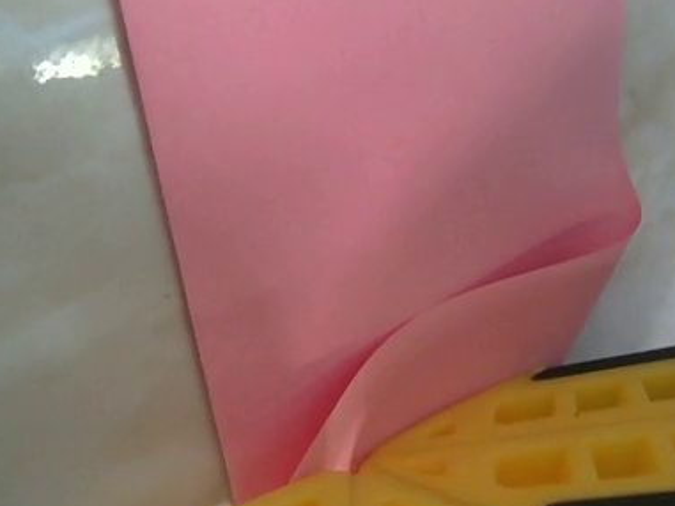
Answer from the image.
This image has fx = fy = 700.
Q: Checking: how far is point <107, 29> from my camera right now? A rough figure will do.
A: 72 millimetres
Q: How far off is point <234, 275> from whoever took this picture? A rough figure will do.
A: 90 millimetres
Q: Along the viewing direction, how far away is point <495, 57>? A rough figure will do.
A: 110 millimetres
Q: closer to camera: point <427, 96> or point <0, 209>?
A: Point <0, 209>
